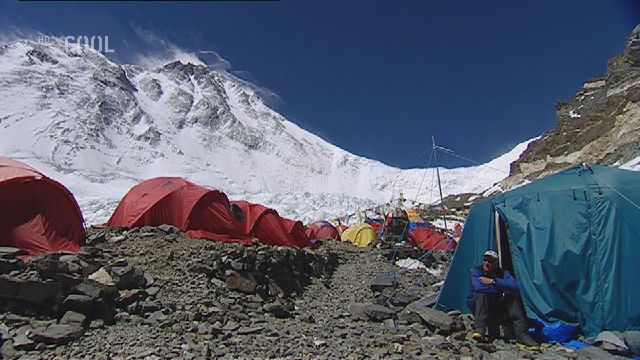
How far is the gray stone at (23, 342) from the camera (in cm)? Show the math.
Edges: (12, 341), (36, 343)
Real span ≈ 30.4 cm
Apparent span = √((36 − 12)² + (343 − 341)²) = 24 px
Focal length ≈ 370 px
Depth = focal length × real span ÷ apparent span = 370 × 30.4 ÷ 24 = 468.7 cm
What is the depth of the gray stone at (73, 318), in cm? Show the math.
Edges: (60, 319), (86, 322)
Real span ≈ 37.3 cm
Apparent span = √((86 − 60)² + (322 − 319)²) = 26 px
Depth = focal length × real span ÷ apparent span = 370 × 37.3 ÷ 26 = 530.8 cm
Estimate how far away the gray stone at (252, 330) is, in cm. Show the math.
Edges: (237, 331), (263, 330)
Real span ≈ 40.0 cm
Apparent span = √((263 − 237)² + (331 − 330)²) = 26 px
Depth = focal length × real span ÷ apparent span = 370 × 40.0 ÷ 26 = 569.2 cm
